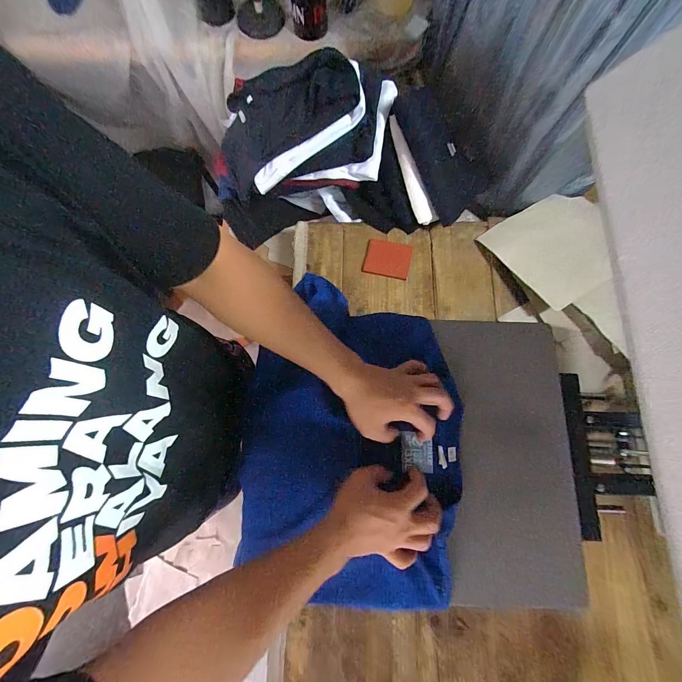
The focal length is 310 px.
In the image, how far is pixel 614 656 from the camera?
0.484m

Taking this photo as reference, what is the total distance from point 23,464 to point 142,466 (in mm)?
110

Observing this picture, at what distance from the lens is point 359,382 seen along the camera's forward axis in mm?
377

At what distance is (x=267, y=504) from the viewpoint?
0.427 meters

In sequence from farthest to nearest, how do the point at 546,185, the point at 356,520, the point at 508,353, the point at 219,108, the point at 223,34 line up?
1. the point at 219,108
2. the point at 223,34
3. the point at 546,185
4. the point at 508,353
5. the point at 356,520

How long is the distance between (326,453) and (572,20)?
717 mm

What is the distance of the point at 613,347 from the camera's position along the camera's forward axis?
1.967 feet

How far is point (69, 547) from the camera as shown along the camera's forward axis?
0.188m

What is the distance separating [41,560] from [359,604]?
0.391 meters

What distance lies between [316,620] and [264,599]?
1.061ft

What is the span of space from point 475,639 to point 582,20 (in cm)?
95.0

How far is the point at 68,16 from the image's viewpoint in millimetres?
795

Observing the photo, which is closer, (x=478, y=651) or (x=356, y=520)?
(x=356, y=520)

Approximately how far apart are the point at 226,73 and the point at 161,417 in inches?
37.46

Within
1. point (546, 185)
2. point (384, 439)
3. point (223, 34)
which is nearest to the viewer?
point (384, 439)

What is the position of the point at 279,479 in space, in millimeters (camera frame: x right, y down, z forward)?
(-86, 194, 437)

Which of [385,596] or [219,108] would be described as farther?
[219,108]

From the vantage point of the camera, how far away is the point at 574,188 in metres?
0.690

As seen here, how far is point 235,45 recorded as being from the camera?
79.8cm

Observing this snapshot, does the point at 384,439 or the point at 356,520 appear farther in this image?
the point at 384,439

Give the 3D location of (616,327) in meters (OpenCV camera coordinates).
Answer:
(0.531, -0.025, 0.600)

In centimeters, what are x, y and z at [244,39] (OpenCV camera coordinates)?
(-24.2, -75.7, 78.3)

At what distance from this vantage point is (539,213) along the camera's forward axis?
65.7 cm
